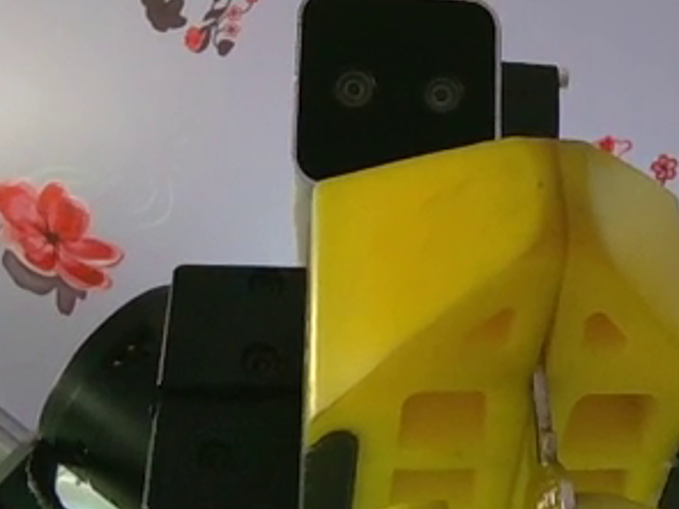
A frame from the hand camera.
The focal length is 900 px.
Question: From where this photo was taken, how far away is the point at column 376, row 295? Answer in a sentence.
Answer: I'd estimate 9.8 centimeters.

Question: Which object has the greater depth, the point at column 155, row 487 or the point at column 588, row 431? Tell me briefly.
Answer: The point at column 155, row 487.

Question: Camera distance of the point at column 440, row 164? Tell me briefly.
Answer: Approximately 10.0 centimeters.

